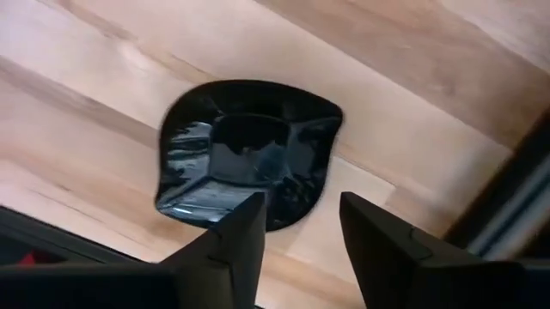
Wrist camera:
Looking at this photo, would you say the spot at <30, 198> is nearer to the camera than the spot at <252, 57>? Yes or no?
no
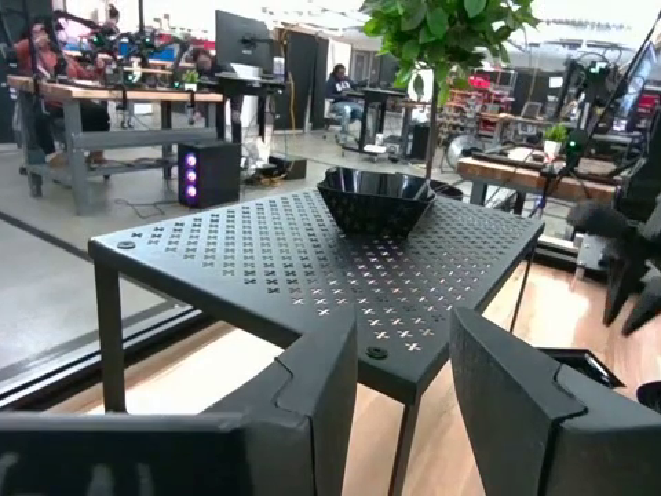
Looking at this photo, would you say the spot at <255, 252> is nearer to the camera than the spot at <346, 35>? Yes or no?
yes
